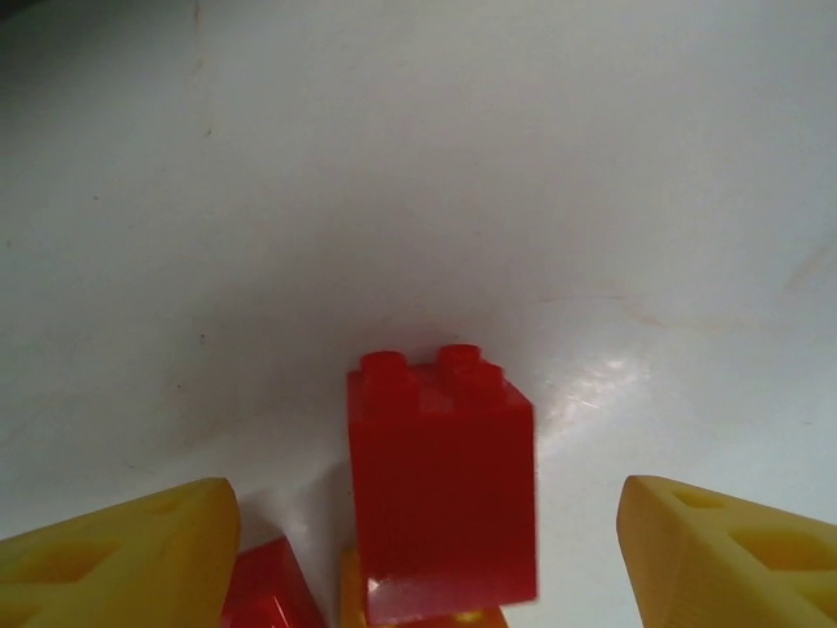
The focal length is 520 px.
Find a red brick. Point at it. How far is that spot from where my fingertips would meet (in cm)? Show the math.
Where the fingertips would meet: at (427, 504), depth ≈ 9.4 cm
Red brick: at (442, 484), depth ≈ 8.7 cm
Ahead = object depth − fingertip depth = 8.7 − 9.4 = -0.7 cm
Right of the fingertips ≈ 0.2 cm
Down from the fingertips ≈ -0.6 cm
Distance = √(ahead² + right² + down²) = √((-0.7)² + 0.2² + (-0.6)²) = 0.9 cm
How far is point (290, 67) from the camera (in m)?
0.101
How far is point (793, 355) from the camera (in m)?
0.129
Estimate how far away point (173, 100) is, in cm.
9.9
